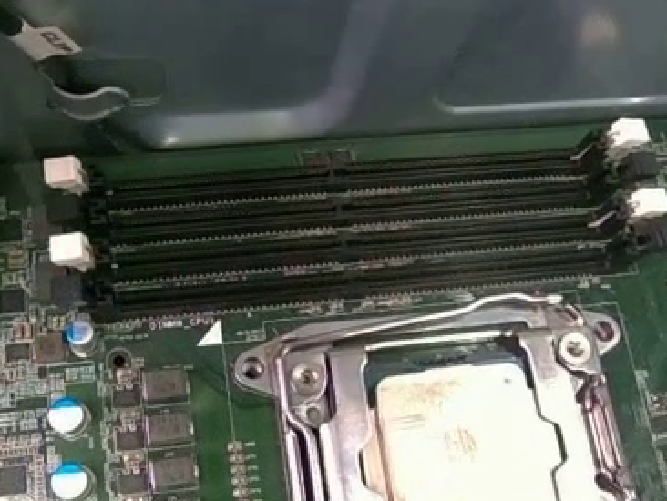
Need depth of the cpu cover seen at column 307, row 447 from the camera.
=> Approximately 16.8 centimetres.
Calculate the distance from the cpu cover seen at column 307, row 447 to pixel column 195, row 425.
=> Approximately 2.7 centimetres.
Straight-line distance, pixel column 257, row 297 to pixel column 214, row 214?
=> Approximately 2.5 centimetres.
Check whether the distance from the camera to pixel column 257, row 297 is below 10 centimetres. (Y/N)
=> N.
